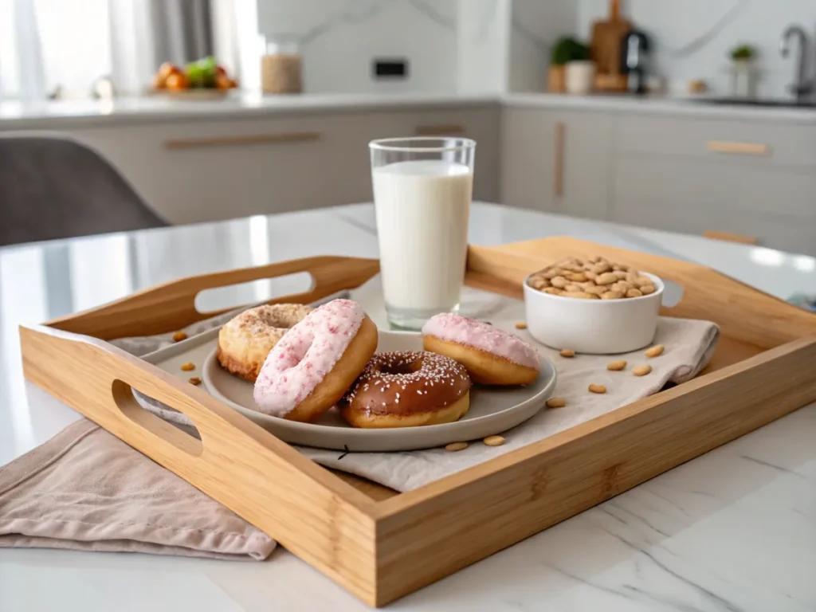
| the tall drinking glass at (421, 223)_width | 7.6 cm. |
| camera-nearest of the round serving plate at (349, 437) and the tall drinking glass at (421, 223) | The round serving plate. |
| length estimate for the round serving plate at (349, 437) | 21.8 cm. |
